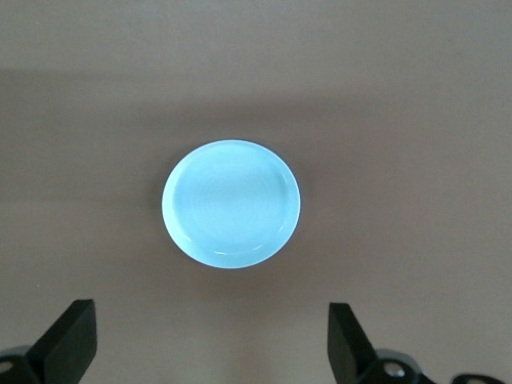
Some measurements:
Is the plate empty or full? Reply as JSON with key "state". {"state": "empty"}
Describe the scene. A round, pale blue plate sits on a plain grey-beige surface with soft shadows around it. Two black gripper fingers reach in from the bottom left and bottom right corners. Nothing else is on the surface.
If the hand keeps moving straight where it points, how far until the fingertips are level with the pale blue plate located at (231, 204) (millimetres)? 376 millimeters
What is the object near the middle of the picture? A pale blue round plate
